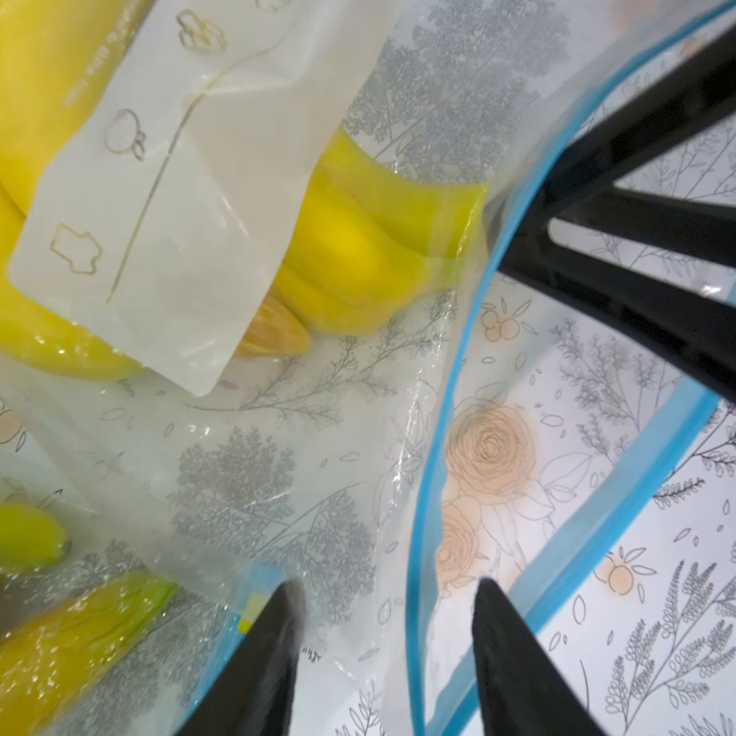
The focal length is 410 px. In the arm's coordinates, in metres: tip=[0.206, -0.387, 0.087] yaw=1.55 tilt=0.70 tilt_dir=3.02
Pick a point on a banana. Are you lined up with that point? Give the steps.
Banana: pixel (13, 691)
Spot straight below the gripper: (365, 543)
Error right in the image ~ -0.105 m
Error up in the image ~ -0.032 m
Image right, in the arm's axes = (cos(yaw), sin(yaw)) = (cos(1.55), sin(1.55)) = (0.021, 1.000)
Image up, in the arm's axes = (-sin(yaw), cos(yaw)) = (-1.000, 0.021)
Move = error right * image right + error up * image up = -0.105 * (0.021, 1.000) + (-0.032) * (-1.000, 0.021) = (0.030, -0.106) m
Target = tip + move = (0.206, -0.387) + (0.030, -0.106) = (0.236, -0.493) m
Distance to move = sqrt(0.030**2 + (-0.106)**2) = 0.110 m
Lined up (within 0.02 m)? 0.110 >= 0.02, so no
